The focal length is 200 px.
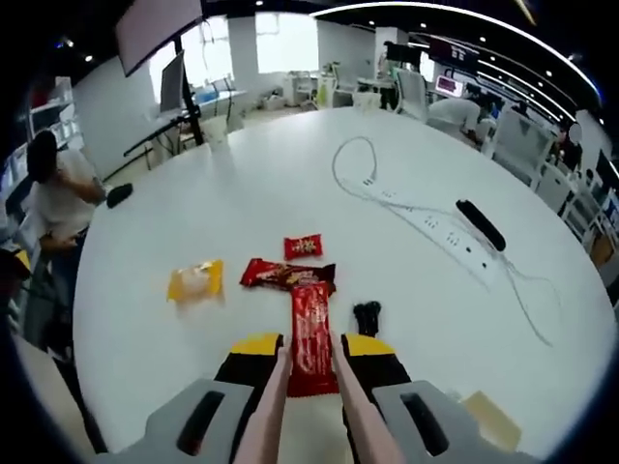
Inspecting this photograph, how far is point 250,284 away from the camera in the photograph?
0.20m

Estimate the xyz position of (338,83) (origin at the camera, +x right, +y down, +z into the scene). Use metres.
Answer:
(0.435, -2.661, 2.738)

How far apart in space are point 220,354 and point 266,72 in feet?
17.04

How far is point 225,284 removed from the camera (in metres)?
0.21

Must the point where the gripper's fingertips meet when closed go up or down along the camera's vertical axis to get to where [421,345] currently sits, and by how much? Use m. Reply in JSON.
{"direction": "down", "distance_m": 0.046}

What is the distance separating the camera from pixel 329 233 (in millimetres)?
255

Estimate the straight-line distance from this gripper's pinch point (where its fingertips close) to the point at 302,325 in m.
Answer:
0.02

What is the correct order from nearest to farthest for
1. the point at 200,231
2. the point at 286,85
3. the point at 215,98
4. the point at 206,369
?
1. the point at 206,369
2. the point at 200,231
3. the point at 215,98
4. the point at 286,85

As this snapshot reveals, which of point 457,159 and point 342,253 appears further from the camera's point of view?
point 457,159

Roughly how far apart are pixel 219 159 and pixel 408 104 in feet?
5.35

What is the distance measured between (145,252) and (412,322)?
0.37 meters

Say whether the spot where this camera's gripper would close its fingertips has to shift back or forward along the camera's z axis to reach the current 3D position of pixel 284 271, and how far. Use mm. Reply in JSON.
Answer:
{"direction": "forward", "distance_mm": 77}

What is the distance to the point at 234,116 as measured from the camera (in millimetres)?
1920

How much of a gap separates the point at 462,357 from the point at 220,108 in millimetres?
2301

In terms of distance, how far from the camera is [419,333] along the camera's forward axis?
0.544 feet

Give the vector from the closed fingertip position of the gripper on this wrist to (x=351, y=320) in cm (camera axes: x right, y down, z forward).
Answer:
(2.6, 2.1, 5.3)

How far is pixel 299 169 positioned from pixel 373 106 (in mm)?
624

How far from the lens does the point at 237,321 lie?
0.593 ft

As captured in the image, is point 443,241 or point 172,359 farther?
point 443,241

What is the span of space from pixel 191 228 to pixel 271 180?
6.19 inches

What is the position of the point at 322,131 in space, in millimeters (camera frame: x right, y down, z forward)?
(28, -298, 513)

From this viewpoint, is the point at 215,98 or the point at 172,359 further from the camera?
the point at 215,98

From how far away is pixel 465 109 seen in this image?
43.52 inches

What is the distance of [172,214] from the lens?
0.30 metres

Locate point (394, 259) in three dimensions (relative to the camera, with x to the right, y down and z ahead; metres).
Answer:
(0.095, 0.023, 0.226)

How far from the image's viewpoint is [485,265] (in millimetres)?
210

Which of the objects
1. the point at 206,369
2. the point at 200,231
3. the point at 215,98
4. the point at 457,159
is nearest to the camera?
the point at 206,369
